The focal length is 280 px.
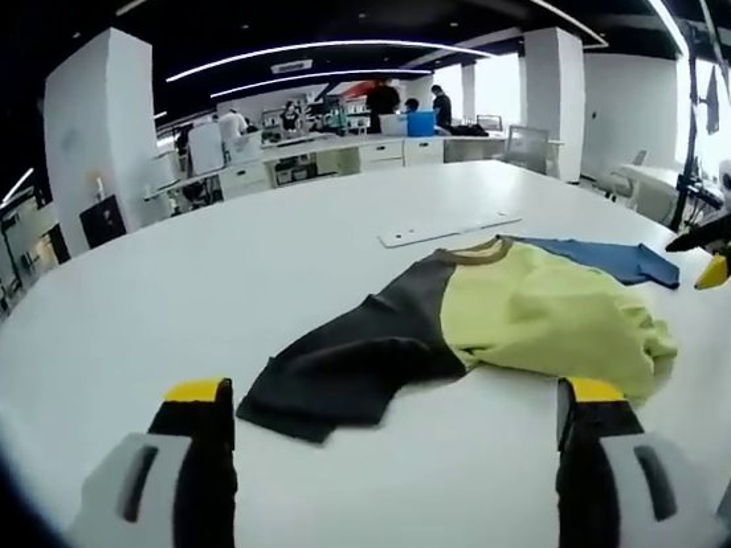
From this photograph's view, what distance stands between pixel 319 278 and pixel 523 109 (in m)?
5.378

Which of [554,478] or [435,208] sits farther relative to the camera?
[435,208]

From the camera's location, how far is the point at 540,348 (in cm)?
18.9

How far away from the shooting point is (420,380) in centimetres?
22.4

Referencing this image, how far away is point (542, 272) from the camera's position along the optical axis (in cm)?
32.2

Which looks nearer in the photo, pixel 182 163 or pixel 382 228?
pixel 382 228

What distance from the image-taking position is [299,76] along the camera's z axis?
5167 mm

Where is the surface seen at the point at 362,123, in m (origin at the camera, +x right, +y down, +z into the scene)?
(-0.118, -2.931, 4.929)

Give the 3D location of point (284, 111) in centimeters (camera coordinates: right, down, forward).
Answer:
(-177.4, -333.1, 495.5)

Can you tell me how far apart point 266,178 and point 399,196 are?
5.523 feet

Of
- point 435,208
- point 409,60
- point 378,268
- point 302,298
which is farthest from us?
point 409,60

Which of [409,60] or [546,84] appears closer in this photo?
[546,84]

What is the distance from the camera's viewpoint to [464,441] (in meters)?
0.168

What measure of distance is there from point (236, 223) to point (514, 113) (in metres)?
5.562

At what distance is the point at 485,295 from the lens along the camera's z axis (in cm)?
29.9

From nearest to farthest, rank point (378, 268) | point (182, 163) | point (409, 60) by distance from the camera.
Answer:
point (378, 268), point (182, 163), point (409, 60)

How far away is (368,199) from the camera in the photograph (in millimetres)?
674

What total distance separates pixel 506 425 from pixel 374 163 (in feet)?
7.579

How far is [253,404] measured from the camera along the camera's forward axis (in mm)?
206

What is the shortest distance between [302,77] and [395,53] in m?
2.271

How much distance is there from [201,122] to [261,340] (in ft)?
7.157

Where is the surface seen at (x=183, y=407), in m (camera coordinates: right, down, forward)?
(-0.066, 0.047, 0.076)

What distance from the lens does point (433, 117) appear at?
231.4cm
